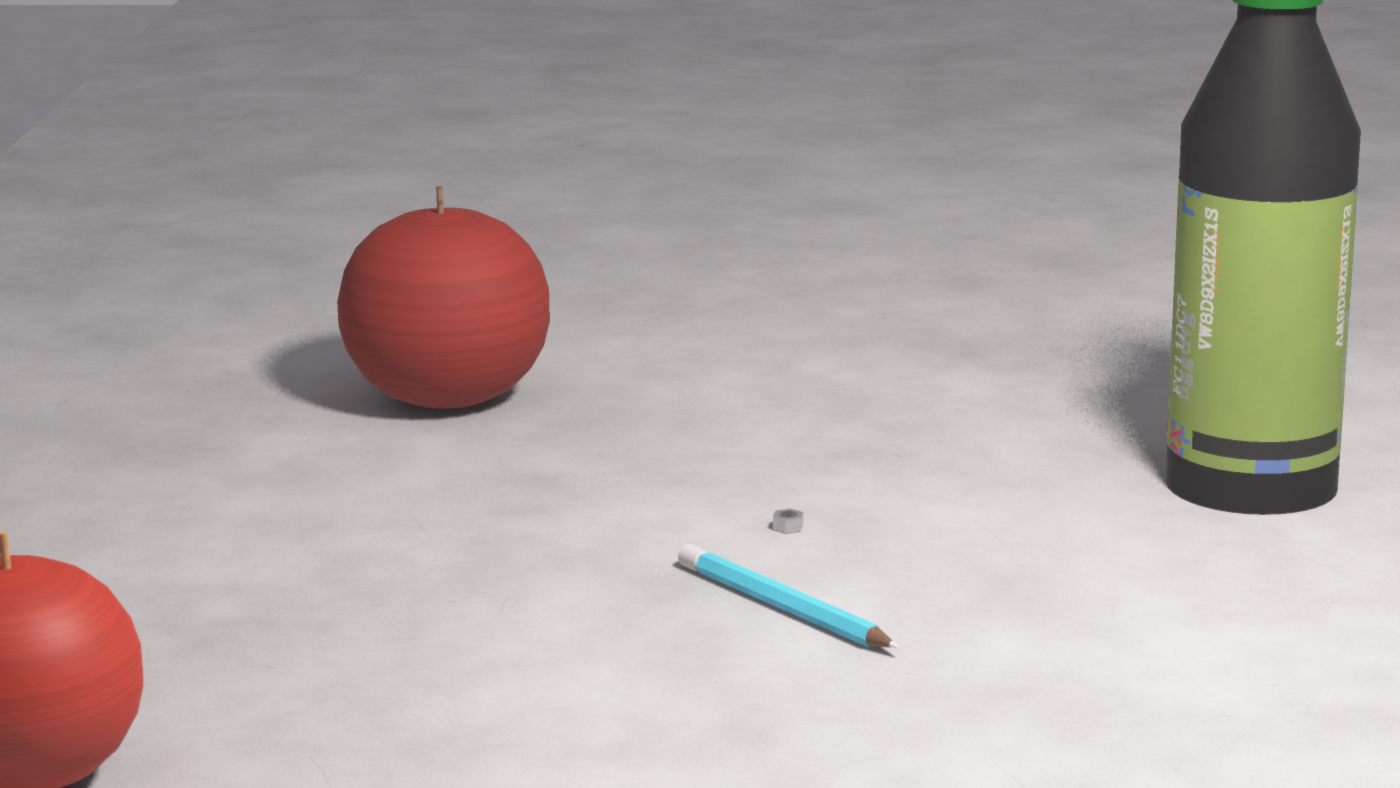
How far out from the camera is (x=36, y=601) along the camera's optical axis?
770 millimetres

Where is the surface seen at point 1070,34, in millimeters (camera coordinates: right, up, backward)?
(226, 220, -1763)

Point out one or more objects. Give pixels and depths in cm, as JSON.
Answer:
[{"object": "nut", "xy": [788, 521], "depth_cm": 97.3}]

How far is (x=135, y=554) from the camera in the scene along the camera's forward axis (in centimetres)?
96.3

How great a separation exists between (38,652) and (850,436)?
38.6 centimetres

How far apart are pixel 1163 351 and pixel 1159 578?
0.243 metres

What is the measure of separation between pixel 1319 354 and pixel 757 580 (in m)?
0.212

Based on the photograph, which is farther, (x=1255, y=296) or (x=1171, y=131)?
(x=1171, y=131)

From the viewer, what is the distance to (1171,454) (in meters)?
1.007

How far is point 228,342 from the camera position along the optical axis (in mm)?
1185

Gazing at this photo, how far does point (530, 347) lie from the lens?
3.560ft

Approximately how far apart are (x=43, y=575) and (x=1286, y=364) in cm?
42.4

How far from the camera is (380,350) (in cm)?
107.0

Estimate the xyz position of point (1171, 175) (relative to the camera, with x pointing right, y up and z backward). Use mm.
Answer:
(234, 108, -1432)

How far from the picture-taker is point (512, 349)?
1076 mm

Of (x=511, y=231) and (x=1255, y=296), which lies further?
(x=511, y=231)

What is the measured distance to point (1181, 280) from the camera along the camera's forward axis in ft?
3.229
